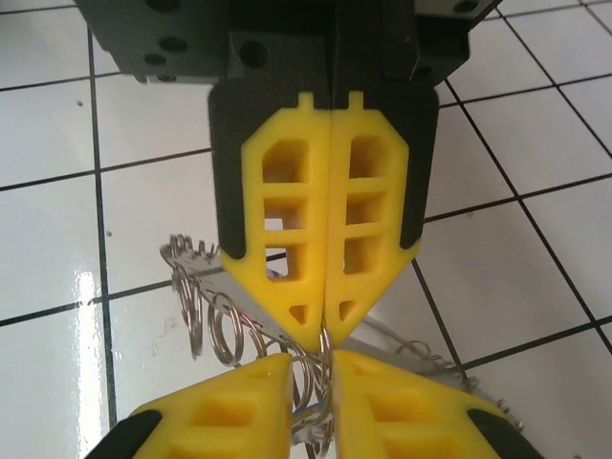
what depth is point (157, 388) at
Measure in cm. Roughly 21.4 centimeters from the viewpoint.
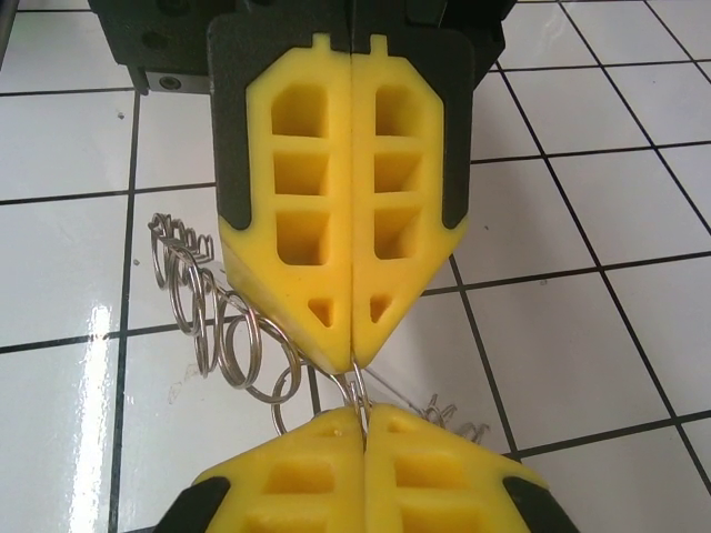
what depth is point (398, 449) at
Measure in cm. Roughly 7.2 centimeters from the viewpoint.
